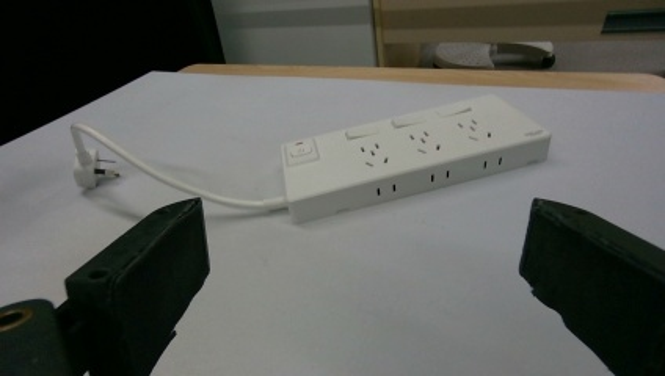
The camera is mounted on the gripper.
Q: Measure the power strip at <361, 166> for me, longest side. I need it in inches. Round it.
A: 8 inches
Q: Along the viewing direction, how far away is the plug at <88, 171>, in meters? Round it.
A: 0.34 meters
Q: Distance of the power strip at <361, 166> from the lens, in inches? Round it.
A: 11 inches
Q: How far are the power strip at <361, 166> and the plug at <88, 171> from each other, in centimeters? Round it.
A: 28 centimeters
